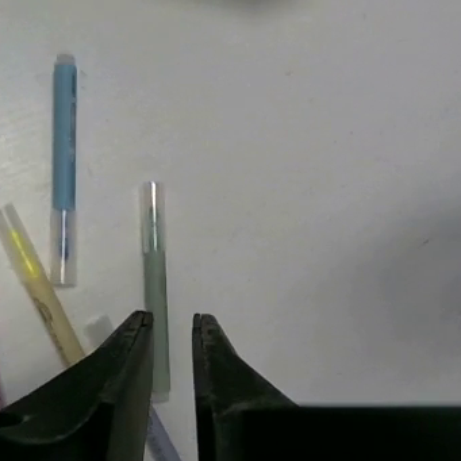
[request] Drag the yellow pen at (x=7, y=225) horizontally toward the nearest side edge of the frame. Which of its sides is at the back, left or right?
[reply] right
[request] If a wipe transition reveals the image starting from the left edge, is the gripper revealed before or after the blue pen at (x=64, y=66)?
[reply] after
